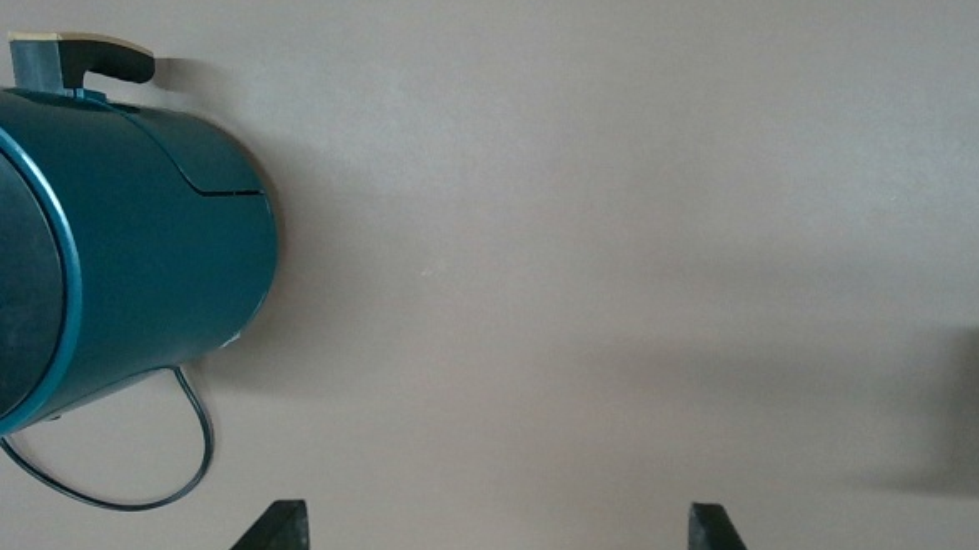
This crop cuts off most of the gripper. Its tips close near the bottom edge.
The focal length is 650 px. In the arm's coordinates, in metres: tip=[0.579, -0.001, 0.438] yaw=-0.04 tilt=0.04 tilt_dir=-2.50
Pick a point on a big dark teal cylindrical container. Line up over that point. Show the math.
Big dark teal cylindrical container: at (134, 260)
Going straight down, the gripper lands at: (544, 312)
Error right in the image ≈ -0.249 m
Error up in the image ≈ 0.065 m
Image right, in the arm's axes = (cos(yaw), sin(yaw)) = (cos(-0.04), sin(-0.04)) = (0.999, -0.040)
Image up, in the arm's axes = (-sin(yaw), cos(yaw)) = (0.040, 0.999)
Move = error right · image right + error up · image up = -0.249 · (0.999, -0.040) + 0.065 · (0.040, 0.999) = (-0.246, 0.075) m
Target = tip + move = (0.579, -0.001) + (-0.246, 0.075) = (0.333, 0.074) m
Distance to move = √((-0.246)² + 0.075²) = 0.257 m
Already lined up (within 0.02 m)? 0.257 ≥ 0.02, so no
